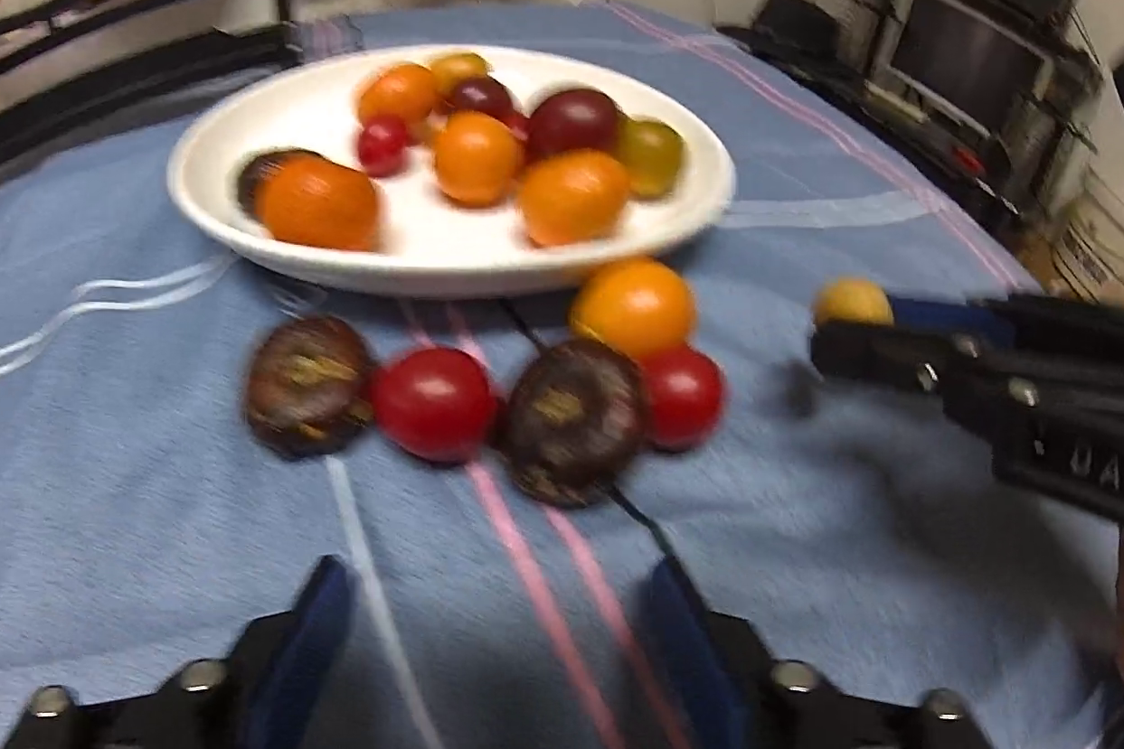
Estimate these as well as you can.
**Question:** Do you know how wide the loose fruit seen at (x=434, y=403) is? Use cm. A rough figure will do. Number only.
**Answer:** 3

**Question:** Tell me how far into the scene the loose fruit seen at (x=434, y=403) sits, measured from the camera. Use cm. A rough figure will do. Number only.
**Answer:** 14

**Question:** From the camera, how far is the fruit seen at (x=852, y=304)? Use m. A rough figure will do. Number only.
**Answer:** 0.13

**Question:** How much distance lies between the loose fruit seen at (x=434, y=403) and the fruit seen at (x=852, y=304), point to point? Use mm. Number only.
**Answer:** 120

